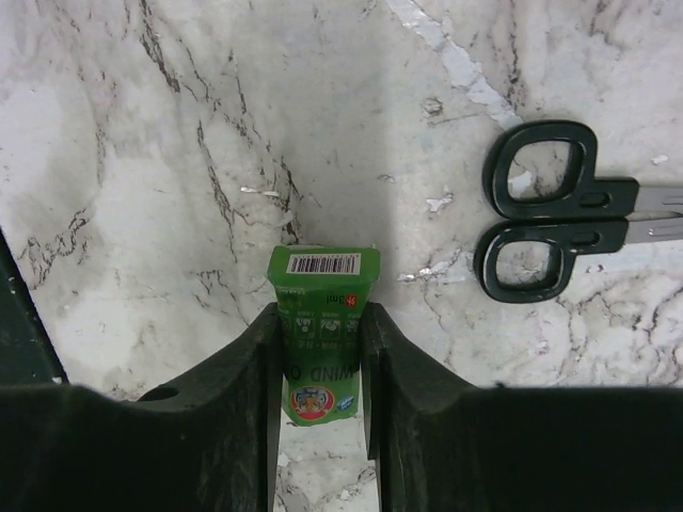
> From this vantage point, how far off is pixel column 510, row 110? Round it. Tell me briefly.
5 inches from the camera.
> How far off is pixel column 259, row 132 from whoever took this picture? Round it. Tell me briefly.
5 inches, roughly.
> What's the camera depth reading for pixel column 651, row 325? Round it. Tell me briefly.
Around 6 inches.
> What is the depth value of pixel column 506, row 136? Round it. Tell me briefly.
Maybe 5 inches.
> How far is pixel column 349, row 98 from me, looking through this camera? Round it. Tell me briefly.
5 inches or so.
> Pixel column 158, row 224 — depth? Round it. Tell me briefly.
Somewhere near 6 inches.
> Can you measure pixel column 349, row 98 to pixel column 510, row 110? Round it. Tell me briefly.
Around 2 inches.
> Looking at this photo, what's the depth of pixel column 287, row 77? Round it. Tell me briefly.
Close to 5 inches.
